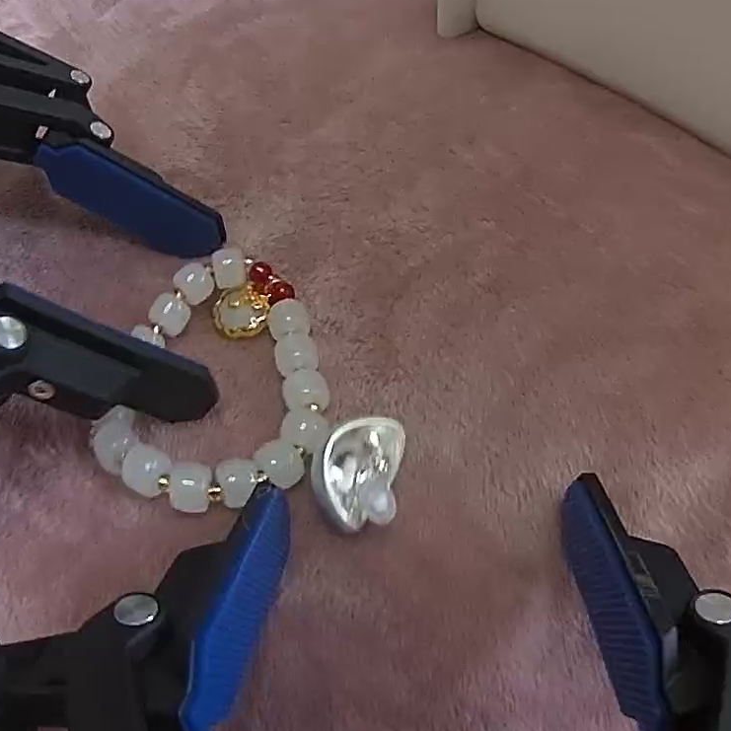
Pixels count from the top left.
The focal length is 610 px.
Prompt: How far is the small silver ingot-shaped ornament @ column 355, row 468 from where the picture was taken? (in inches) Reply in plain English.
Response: From the viewpoint of this photo, the small silver ingot-shaped ornament @ column 355, row 468 is 4.7in away.

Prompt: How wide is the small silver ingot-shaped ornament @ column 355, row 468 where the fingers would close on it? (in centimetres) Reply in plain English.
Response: Width-wise, the small silver ingot-shaped ornament @ column 355, row 468 comes in at 1.7cm.

